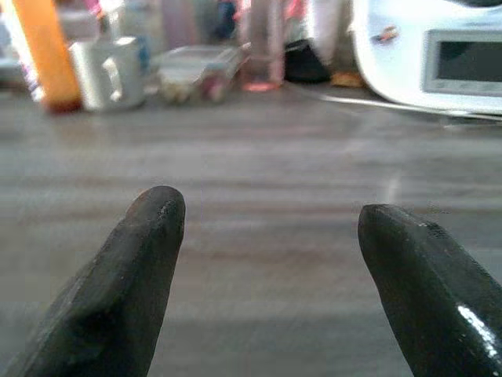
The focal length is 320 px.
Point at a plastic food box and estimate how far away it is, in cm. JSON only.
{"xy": [194, 72], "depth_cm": 41.9}
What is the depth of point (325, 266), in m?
0.171
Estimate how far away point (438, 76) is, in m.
0.382
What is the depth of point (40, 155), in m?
0.307
